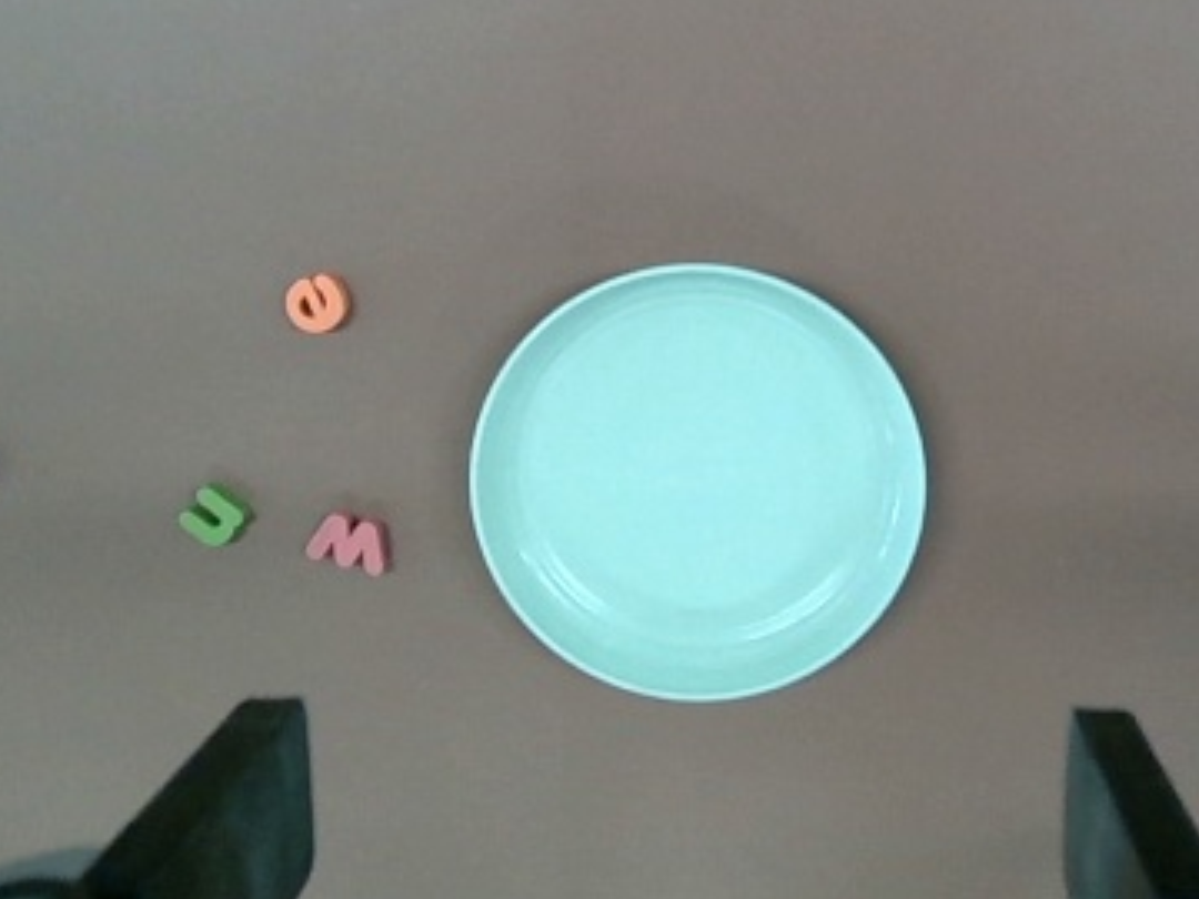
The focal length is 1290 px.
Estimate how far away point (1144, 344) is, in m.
0.576
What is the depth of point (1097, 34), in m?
0.555
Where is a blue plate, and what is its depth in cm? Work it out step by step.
Pixel: (697, 444)
Edges: (471, 481), (924, 481)
Size in pixels = 924 - 471 = 453 px
True size ≈ 19.9 cm
Depth = focal length * true size / size in pixels = 1290 * 19.9 / 453 = 56.7 cm
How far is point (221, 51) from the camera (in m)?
0.559
